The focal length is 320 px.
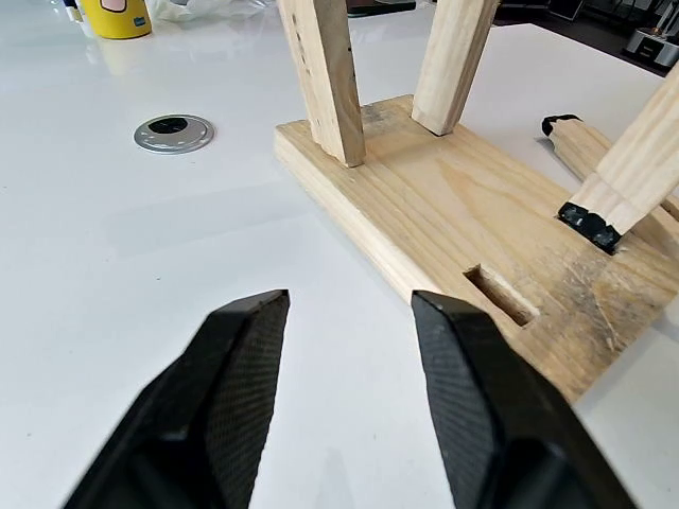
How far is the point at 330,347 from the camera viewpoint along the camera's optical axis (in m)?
0.155

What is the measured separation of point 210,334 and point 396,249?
11.6 centimetres

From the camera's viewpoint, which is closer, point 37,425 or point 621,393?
point 37,425

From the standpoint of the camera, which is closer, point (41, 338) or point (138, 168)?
point (41, 338)

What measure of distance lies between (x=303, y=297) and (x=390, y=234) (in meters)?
0.058

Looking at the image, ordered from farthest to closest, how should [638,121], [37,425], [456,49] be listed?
[456,49] → [638,121] → [37,425]

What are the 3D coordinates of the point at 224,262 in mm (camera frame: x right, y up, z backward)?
(-70, 9, -182)

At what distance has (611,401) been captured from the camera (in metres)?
0.153

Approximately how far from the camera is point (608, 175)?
0.553ft

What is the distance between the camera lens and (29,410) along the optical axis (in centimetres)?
12.9

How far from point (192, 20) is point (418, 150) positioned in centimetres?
45.6

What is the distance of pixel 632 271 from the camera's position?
0.564 ft

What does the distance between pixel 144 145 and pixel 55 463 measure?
0.217m

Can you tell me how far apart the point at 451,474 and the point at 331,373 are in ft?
0.269

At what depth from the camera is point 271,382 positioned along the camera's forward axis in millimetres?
86

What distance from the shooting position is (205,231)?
0.645ft

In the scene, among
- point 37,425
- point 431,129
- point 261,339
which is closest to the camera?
point 261,339

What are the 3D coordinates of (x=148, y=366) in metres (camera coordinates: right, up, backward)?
(-0.089, -0.039, -0.144)

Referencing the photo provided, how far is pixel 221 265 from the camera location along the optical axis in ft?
0.593

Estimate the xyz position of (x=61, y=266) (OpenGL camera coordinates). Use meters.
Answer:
(-0.155, 0.006, -0.175)

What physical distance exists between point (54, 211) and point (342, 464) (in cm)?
22.6

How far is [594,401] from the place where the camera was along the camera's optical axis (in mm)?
152

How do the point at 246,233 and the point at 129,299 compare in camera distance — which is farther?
the point at 246,233
